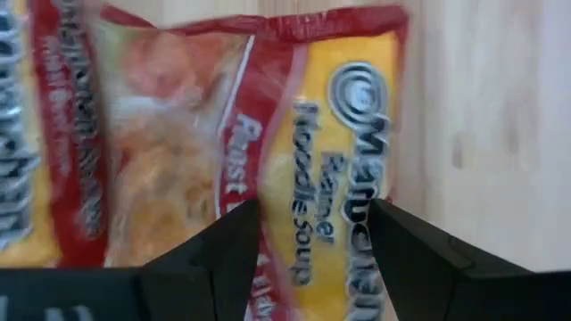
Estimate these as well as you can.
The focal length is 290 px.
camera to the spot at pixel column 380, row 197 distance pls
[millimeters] I'd say 101 mm.
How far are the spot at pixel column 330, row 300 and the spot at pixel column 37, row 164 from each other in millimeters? Around 117 mm, point to point.
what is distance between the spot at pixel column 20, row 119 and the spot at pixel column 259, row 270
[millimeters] About 100 mm, straight-line.
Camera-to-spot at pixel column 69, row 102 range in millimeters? It's roughly 113 mm from the lens.
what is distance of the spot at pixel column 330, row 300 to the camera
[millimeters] Maybe 103 mm.
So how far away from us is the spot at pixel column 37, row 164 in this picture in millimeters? That's 103 mm.
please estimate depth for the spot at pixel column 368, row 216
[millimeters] Its depth is about 101 mm.
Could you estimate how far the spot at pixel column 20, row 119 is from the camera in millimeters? That's 100 mm.
